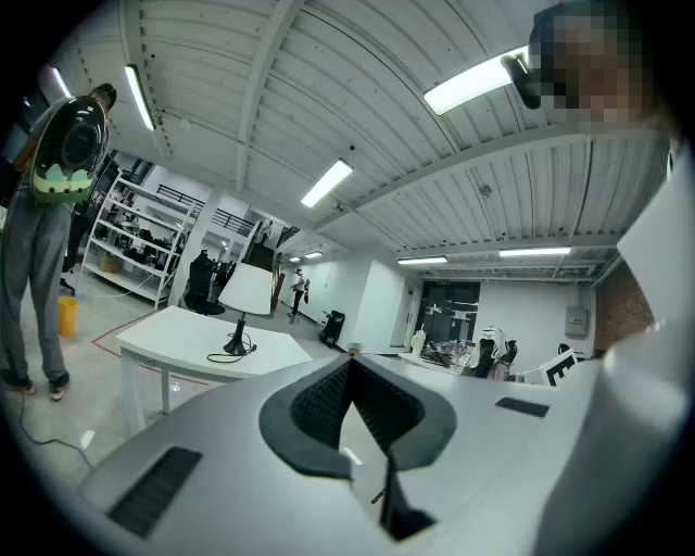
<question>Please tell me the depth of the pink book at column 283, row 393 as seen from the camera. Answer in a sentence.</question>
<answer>I can't spot any pink book.</answer>
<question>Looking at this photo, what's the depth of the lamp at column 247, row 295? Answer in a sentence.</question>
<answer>I'd estimate 1.8 feet.</answer>
